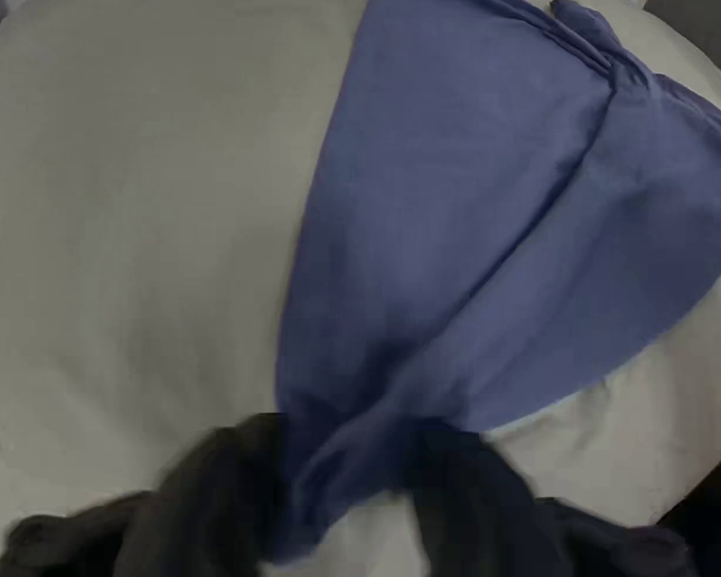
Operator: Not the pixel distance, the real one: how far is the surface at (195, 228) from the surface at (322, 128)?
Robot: 8.5 centimeters
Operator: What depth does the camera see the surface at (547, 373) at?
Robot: 16.2 centimeters
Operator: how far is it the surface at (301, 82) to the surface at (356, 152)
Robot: 6.2 centimeters
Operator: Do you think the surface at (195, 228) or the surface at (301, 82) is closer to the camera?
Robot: The surface at (195, 228)
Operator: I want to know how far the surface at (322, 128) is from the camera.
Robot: 16.5 centimeters
